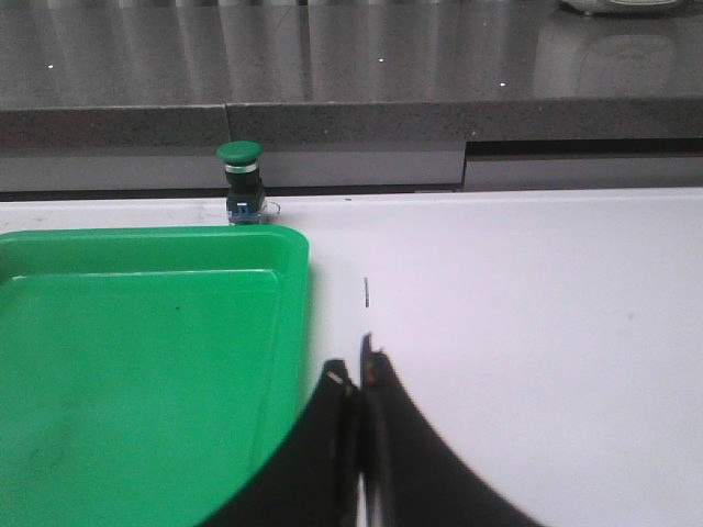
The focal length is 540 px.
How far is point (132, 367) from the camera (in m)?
0.34
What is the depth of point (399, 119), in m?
0.50
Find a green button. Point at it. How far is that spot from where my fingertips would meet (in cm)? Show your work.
Where the fingertips would meet: pixel (361, 399), depth ≈ 11.7 cm
Green button: pixel (237, 153), depth ≈ 44.7 cm
Forward = object depth − fingertip depth = 44.7 − 11.7 = 33.0 cm
Right of the fingertips ≈ -9.4 cm
Down from the fingertips ≈ -11.3 cm
Straight-line distance = √(forward² + right² + down²) = √(33.0² + (-9.4)² + (-11.3)²) = 36.1 cm
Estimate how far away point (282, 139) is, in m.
0.51
